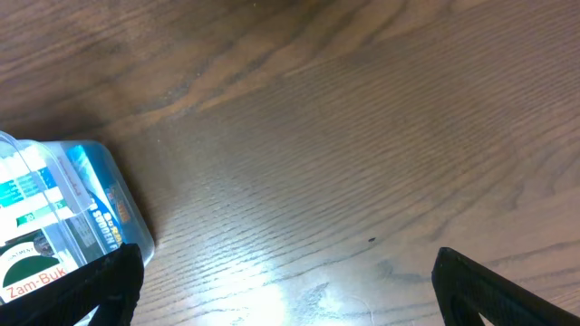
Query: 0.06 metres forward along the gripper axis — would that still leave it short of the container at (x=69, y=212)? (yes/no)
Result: yes
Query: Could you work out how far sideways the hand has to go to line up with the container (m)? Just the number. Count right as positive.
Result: -0.146
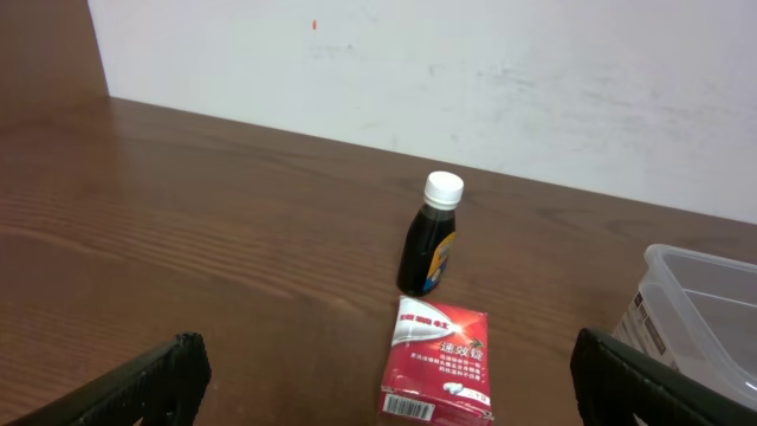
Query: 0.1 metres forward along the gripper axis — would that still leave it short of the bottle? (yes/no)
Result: yes
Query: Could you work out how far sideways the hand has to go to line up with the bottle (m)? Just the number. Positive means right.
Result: +0.040
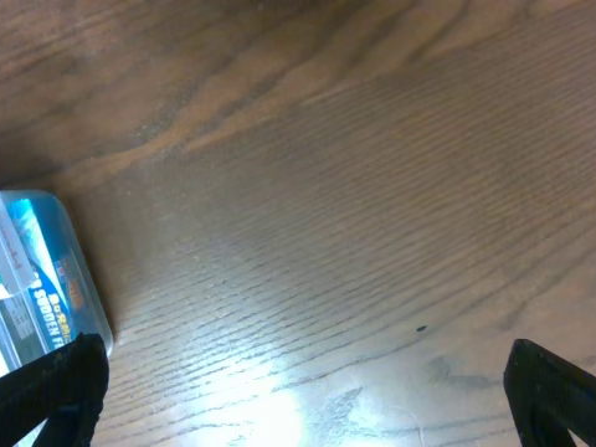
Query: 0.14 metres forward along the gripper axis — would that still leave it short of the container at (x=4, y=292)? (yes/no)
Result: no
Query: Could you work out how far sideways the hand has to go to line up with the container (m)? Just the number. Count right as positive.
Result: -0.147
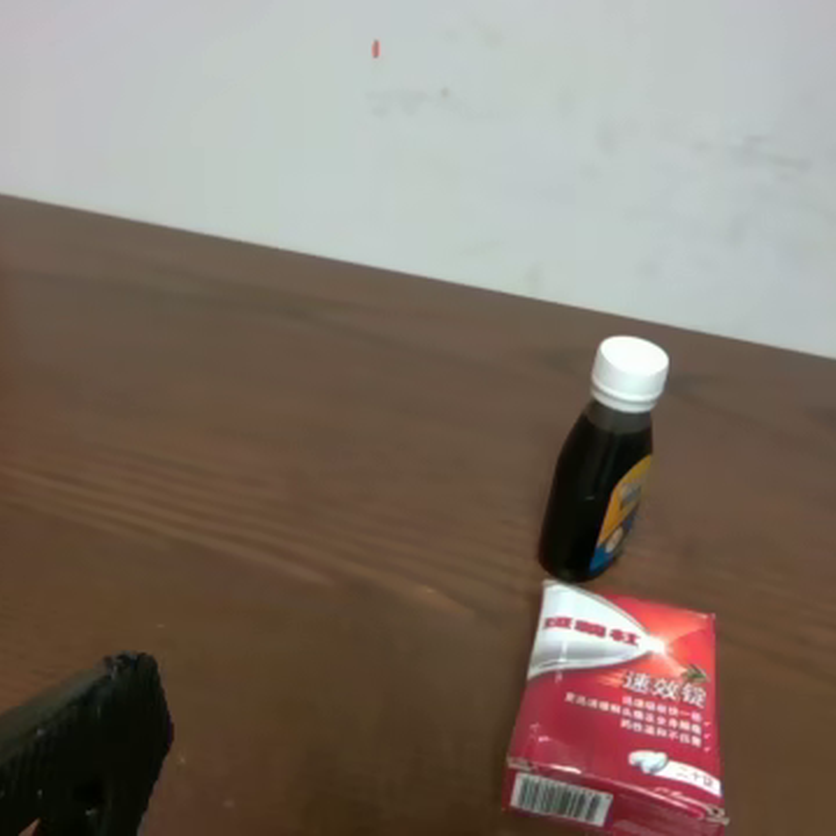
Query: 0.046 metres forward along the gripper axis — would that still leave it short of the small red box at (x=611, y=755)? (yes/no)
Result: yes
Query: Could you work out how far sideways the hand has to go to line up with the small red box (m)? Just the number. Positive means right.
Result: +0.033
